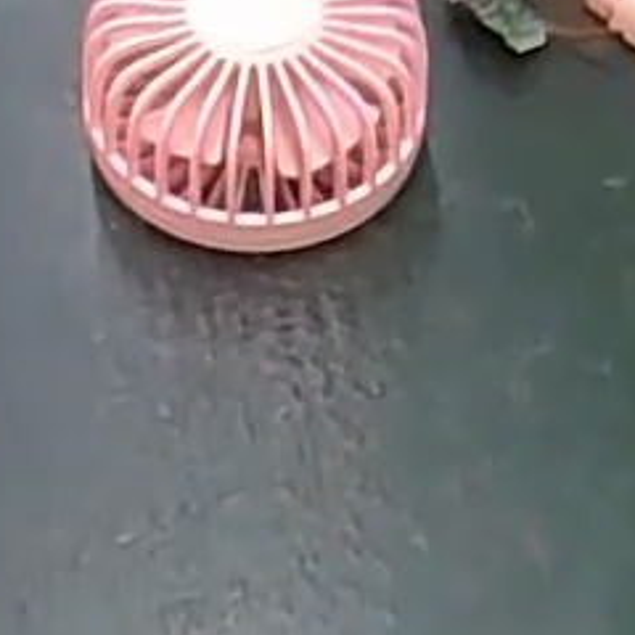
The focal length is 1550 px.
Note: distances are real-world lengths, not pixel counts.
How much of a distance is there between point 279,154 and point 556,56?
0.11 metres

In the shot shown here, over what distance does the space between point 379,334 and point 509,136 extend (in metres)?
0.08

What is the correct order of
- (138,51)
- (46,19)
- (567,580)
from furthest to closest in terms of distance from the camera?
(46,19), (138,51), (567,580)

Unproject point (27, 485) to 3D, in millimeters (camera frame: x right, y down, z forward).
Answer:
(-68, 40, 365)

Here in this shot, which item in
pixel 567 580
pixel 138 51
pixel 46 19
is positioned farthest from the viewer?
pixel 46 19

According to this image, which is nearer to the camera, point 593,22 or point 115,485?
point 115,485

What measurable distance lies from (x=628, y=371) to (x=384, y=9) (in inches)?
4.30

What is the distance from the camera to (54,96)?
429 millimetres

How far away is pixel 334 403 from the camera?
1.243 ft

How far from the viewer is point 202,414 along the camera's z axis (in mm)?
375

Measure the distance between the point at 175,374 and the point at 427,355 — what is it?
0.06m

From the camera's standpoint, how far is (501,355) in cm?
38.6

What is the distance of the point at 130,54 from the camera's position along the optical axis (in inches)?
15.30

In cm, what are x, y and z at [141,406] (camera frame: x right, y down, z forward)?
(-4.3, 2.2, 37.6)

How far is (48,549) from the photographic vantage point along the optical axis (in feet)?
1.17

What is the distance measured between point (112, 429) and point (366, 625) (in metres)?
0.08

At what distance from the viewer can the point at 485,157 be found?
42.4 cm

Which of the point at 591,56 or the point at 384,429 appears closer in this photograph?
the point at 384,429

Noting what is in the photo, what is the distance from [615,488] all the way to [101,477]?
0.12 metres

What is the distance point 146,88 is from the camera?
1.257 feet

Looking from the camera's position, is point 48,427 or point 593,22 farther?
point 593,22

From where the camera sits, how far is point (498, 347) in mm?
388

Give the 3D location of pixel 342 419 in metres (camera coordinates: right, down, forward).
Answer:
(0.006, 0.025, 0.377)
